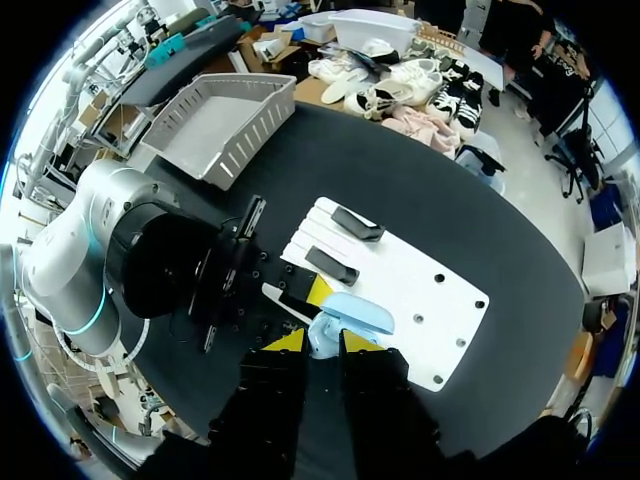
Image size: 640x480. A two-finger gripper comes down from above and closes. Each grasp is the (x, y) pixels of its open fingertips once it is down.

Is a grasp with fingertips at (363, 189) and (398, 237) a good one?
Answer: No

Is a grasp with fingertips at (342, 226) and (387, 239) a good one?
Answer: No

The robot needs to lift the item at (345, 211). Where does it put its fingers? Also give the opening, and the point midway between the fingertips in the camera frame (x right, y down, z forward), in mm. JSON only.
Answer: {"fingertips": [[348, 243], [364, 216]], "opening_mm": 43, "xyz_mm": [42, -29, 274]}

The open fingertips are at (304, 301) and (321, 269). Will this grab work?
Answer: No

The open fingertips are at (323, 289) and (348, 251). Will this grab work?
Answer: Yes

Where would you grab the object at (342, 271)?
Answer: [[323, 282], [341, 254]]

